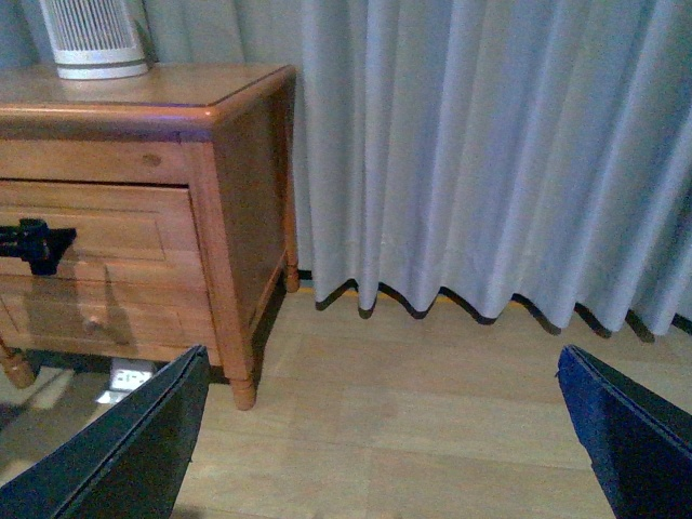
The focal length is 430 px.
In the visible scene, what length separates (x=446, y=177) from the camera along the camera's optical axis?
31.17 inches

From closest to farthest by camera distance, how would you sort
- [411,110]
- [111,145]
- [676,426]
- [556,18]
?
[676,426] → [111,145] → [556,18] → [411,110]

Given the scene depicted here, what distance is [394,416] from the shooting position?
29.23 inches

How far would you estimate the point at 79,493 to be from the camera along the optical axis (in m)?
0.060

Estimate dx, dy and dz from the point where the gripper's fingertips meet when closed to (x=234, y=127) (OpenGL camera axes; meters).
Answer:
(-0.148, 0.195, -0.437)

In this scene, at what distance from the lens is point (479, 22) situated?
0.652 metres

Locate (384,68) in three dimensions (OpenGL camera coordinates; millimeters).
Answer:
(63, 324, -708)

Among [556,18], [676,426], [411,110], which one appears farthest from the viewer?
[411,110]

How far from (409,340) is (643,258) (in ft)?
1.535

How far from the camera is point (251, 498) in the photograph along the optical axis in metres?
0.617

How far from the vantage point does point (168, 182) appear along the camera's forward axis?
51.5 centimetres

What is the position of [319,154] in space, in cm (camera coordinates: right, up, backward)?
(-5.0, 20.4, -79.5)

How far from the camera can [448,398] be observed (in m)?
0.777

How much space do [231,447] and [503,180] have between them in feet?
2.190

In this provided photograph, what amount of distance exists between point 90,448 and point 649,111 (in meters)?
0.868

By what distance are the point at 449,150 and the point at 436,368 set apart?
1.346 ft

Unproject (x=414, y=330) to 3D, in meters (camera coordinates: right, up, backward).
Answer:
(0.147, -0.141, -0.927)

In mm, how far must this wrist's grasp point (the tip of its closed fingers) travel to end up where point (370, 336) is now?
821

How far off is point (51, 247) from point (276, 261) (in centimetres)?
37.0

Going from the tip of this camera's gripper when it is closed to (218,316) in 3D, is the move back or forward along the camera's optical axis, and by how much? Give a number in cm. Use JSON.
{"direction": "forward", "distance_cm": 51.1}

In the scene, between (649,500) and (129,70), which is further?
(129,70)

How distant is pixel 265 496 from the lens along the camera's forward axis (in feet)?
2.034

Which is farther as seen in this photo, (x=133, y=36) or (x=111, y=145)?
(x=133, y=36)

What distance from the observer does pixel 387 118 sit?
0.762 m

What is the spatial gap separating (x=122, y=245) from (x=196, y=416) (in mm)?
544

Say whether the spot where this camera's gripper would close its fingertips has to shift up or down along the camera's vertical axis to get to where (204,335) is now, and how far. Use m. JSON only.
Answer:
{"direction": "down", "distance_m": 0.083}
